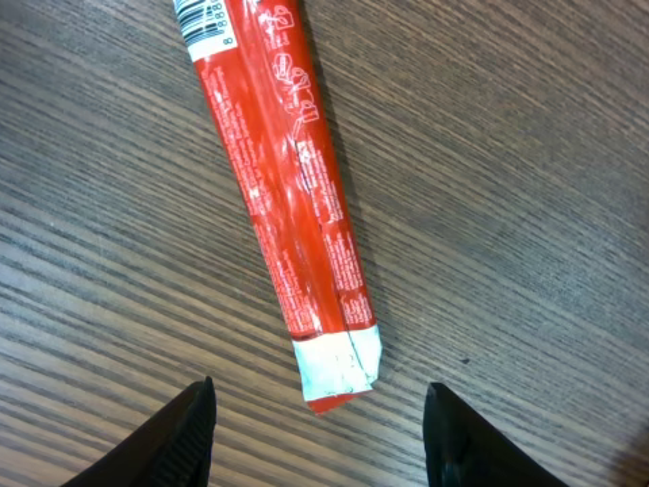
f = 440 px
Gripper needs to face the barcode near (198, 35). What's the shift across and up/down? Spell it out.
Left three centimetres and up seven centimetres
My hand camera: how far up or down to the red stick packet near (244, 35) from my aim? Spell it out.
Up seven centimetres
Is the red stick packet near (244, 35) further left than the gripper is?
Yes
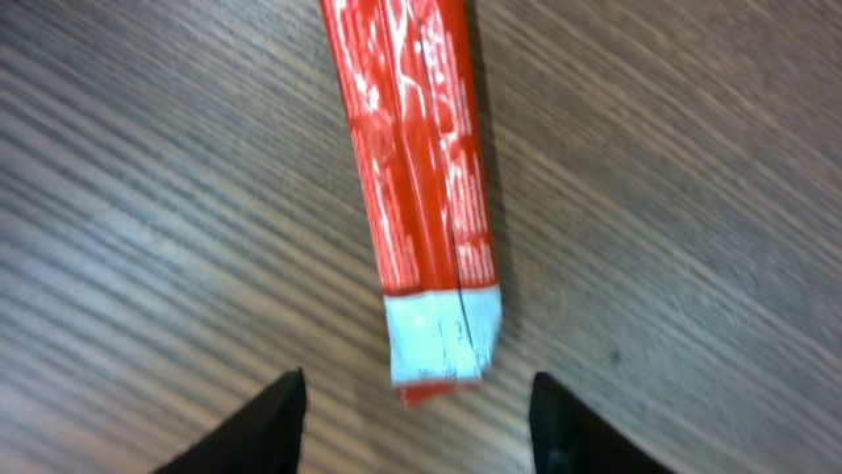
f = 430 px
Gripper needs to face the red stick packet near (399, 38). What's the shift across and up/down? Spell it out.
Left zero centimetres and up seven centimetres
